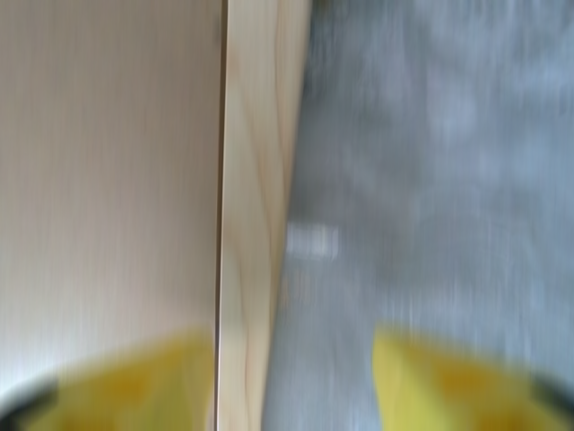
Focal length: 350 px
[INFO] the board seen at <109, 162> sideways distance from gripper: Left 4.5 centimetres
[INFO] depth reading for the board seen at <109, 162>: 8.5 centimetres
